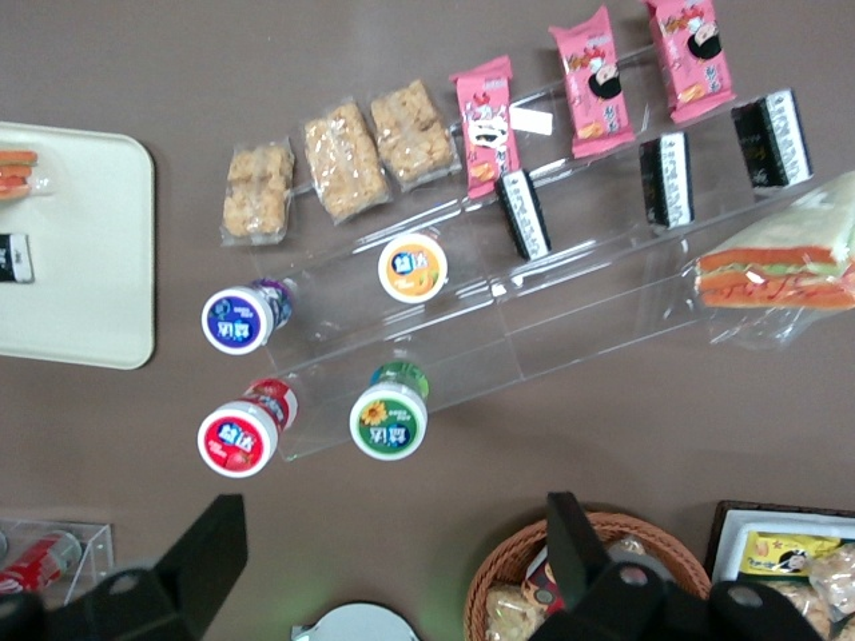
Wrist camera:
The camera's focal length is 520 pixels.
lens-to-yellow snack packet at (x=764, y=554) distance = 23.7 inches
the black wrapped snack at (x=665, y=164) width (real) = 1.5 inches
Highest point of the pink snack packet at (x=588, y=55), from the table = 2.7 inches
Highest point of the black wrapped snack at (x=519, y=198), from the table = 5.8 inches
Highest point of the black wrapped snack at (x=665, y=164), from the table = 5.7 inches
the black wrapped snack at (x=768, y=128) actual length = 2.8 inches
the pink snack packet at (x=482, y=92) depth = 18.9 inches
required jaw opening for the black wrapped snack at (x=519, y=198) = 1.2 inches
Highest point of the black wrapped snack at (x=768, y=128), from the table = 5.7 inches
